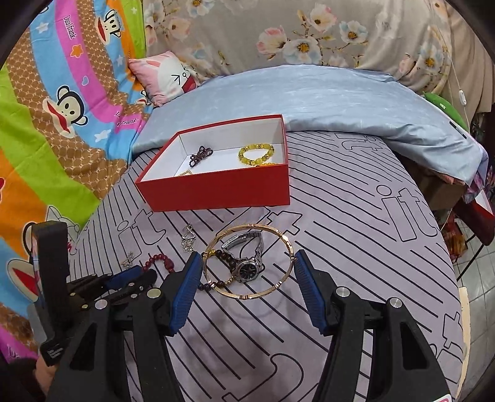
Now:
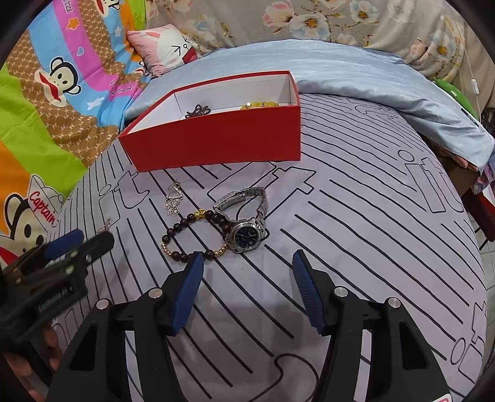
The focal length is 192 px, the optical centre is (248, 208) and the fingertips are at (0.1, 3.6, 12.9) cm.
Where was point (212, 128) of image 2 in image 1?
[216, 183]
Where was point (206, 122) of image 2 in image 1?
[210, 178]
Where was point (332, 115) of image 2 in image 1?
[319, 155]
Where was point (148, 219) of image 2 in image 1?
[167, 255]
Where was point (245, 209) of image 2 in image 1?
[246, 248]
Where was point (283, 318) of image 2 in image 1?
[275, 328]
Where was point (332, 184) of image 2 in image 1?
[315, 224]
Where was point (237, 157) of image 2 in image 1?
[238, 203]
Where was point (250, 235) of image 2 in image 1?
[250, 269]
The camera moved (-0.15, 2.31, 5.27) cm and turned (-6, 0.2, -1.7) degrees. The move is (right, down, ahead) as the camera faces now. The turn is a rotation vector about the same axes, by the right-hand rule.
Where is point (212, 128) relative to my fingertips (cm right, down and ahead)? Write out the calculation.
Same point in image 1: (216, 183)
Lens distortion: too large to triangulate
Depth ≈ 18.3 cm
Right of the camera ≈ -3.7 cm
Down from the camera ≈ -8.1 cm
Offset = (right, down, depth) - fingertips = (-3.7, -8.1, 18.3) - (0.1, 3.6, 12.9) = (-3.8, -11.7, 5.4) cm
Between the fingers? no
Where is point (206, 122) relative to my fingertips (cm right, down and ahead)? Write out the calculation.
Same point in image 1: (210, 178)
Lens distortion: too large to triangulate
Depth ≈ 17.6 cm
Right of the camera ≈ -4.2 cm
Down from the camera ≈ -8.6 cm
Offset = (right, down, depth) - fingertips = (-4.2, -8.6, 17.6) - (0.1, 3.6, 12.9) = (-4.3, -12.2, 4.7) cm
Between the fingers? no
